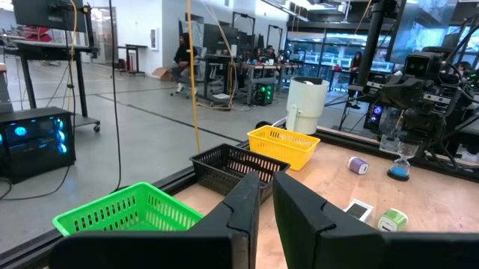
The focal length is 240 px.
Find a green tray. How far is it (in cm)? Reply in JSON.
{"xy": [138, 208], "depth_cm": 32.9}
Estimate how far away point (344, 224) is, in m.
0.060
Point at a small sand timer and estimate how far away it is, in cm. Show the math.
Pixel: (409, 143)
Opposite edges: (396, 179), (411, 136)
Span in pixels = sqrt((411 - 396)^2 + (179 - 136)^2) = 46 px
Real span: about 10.5 cm
Distance = focal length * real span / span in pixels = 240 * 10.5 / 46 = 54.8 cm
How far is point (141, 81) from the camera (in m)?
5.411
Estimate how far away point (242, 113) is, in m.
3.934
